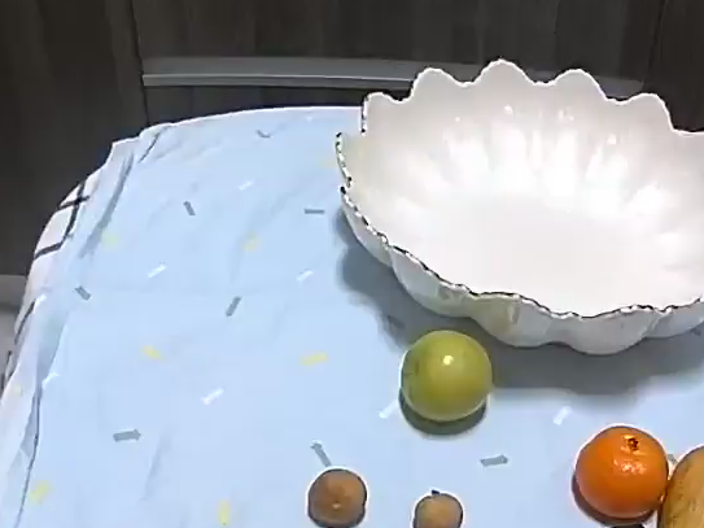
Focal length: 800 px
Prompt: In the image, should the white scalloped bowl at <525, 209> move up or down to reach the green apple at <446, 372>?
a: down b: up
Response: a

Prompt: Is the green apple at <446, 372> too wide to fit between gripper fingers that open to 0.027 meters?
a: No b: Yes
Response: b

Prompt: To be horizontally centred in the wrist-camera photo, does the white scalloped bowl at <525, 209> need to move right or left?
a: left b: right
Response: a

